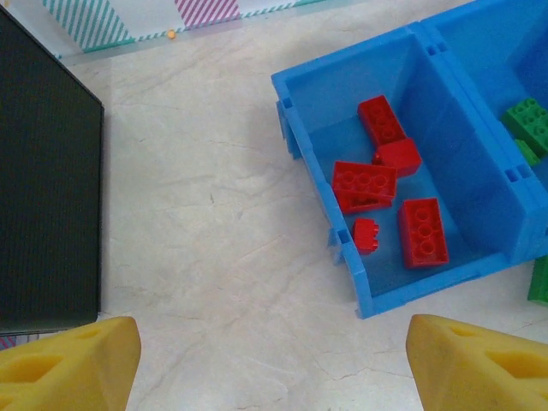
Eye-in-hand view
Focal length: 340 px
> As the wrist camera sees it, which direction, left or right, takes the gripper away from contact with the small red lego at [364, 229]?
Left.
> To approach the green lego at [526, 120] from the side facing the small red lego at [364, 229], do I come in from the right or left, in the camera view?
Left.
> On which side should I place a label so it stays clear of the green lego at [526, 120], right or left?
Left.
> If you scatter-plot the objects' pixel coordinates on matplotlib's default y-up axes without inverting them, which of the green lego at [526, 120] or the small red lego at [364, 229] is plotted lower?
The green lego.
